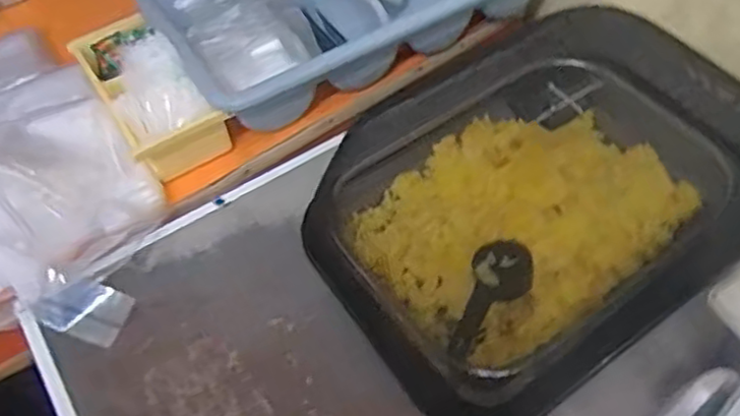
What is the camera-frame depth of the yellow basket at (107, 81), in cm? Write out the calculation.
Edge pixels: (110, 24), (202, 165)
Actual span parallel to the image plane ~ 18.8 cm
Span in the image = sqrt((202 - 110)**2 + (165 - 24)**2) = 168 px
Focal length ~ 680 px
Distance from the camera = focal length * actual span / span in the image = 680 * 18.8 / 168 = 76.1 cm
